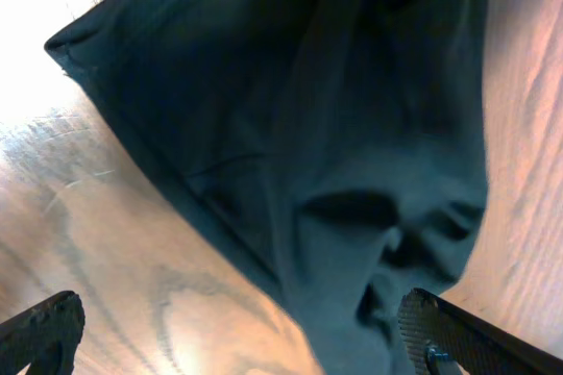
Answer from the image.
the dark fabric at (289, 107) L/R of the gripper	Right
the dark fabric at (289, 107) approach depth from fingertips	7cm
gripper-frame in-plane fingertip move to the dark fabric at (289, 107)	Right: 2cm, up: 4cm
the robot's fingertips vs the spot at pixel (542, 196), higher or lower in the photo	Lower
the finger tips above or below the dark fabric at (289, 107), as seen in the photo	Below
